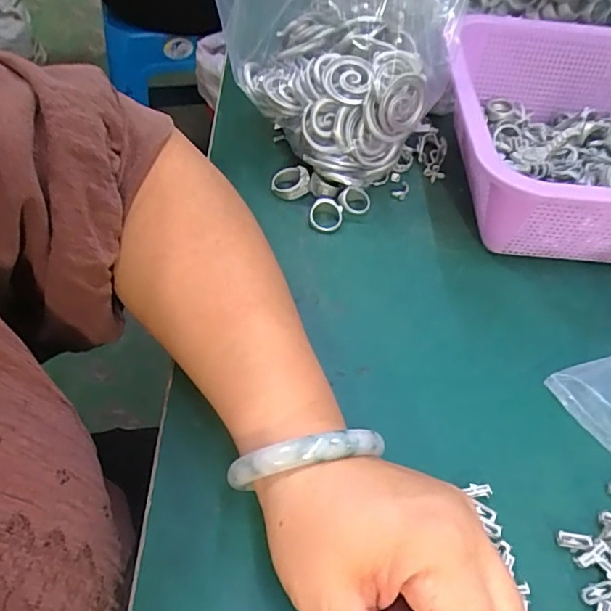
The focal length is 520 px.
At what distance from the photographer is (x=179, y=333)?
0.249m

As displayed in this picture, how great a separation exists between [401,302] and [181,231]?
151mm

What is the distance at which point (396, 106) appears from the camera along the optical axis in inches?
14.25

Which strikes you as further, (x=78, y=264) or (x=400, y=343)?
(x=400, y=343)

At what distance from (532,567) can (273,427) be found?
14.4 cm

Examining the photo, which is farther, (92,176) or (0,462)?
(92,176)

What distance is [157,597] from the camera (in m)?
0.219

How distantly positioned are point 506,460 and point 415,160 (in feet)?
0.823

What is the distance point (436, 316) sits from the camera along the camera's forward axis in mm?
332

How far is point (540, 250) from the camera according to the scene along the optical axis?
36.1 centimetres

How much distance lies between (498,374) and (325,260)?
133mm

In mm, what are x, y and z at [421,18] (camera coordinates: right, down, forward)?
(89, -221, 410)

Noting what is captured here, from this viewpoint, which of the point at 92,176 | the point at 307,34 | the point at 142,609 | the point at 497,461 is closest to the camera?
the point at 142,609

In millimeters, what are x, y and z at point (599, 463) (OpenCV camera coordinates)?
(160, 86, 278)

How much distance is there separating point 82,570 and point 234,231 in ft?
0.549

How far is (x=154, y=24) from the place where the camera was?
0.996 m

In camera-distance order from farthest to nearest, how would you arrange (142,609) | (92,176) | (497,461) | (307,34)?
(307,34), (497,461), (92,176), (142,609)

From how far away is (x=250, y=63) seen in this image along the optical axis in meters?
0.411

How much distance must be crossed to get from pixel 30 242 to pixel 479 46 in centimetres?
39.0

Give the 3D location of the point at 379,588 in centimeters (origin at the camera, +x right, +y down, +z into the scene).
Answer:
(2.5, 9.7, 17.4)

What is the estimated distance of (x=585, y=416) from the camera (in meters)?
0.292

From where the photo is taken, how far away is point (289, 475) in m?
0.196

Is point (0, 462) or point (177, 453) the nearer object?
point (0, 462)
